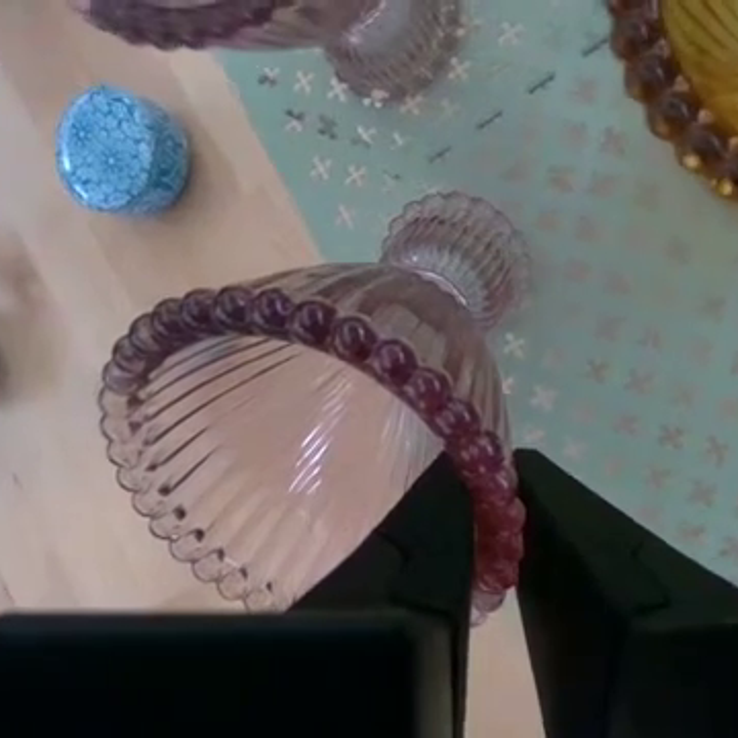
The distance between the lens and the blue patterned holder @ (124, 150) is 0.324 metres.
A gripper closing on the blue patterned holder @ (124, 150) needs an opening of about 0.062 metres.
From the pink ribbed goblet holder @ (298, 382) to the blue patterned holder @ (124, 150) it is 0.253 metres.
